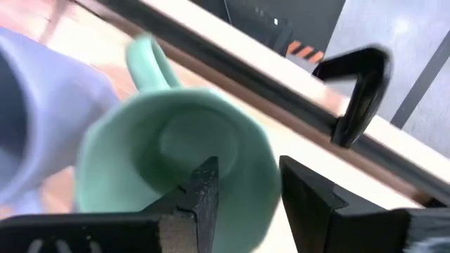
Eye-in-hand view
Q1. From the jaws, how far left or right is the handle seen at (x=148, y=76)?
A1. Close to 4.9 cm left.

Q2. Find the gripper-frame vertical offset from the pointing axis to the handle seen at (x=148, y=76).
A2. It's 4.0 cm up in the gripper's frame.

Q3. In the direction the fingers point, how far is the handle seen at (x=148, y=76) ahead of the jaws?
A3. 1.5 cm from the fingertips.

